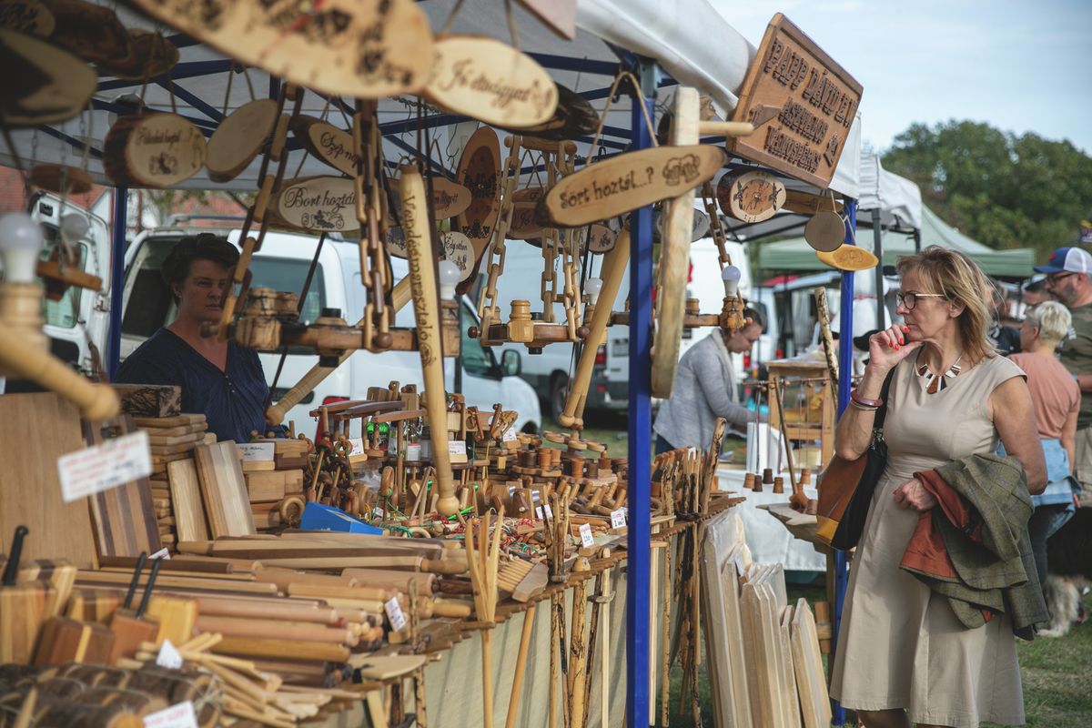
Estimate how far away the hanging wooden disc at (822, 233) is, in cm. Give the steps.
Endpoints: (803, 231), (846, 231)
True size ≈ 17.1 cm
Size in the image = 846 - 803 = 43 px
Focal length ≈ 950 px
Depth = focal length × true size / size in the image = 950 × 17.1 / 43 = 377.8 cm
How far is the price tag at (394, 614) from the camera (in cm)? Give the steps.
Endpoints: (389, 598), (401, 630)
True size ≈ 7.3 cm
Size in the image = √((401 - 389)² + (630 - 598)²) = 34 px
Depth = focal length × true size / size in the image = 950 × 7.3 / 34 = 204.0 cm
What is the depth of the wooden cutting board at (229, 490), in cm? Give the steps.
Endpoints: (215, 442), (234, 537)
True size ≈ 25.2 cm
Size in the image = √((234 - 215)² + (537 - 442)²) = 97 px
Depth = focal length × true size / size in the image = 950 × 25.2 / 97 = 246.8 cm
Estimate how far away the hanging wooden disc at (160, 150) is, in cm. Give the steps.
Endpoints: (102, 152), (206, 152)
True size ≈ 23.1 cm
Size in the image = 206 - 102 = 104 px
Depth = focal length × true size / size in the image = 950 × 23.1 / 104 = 211.0 cm
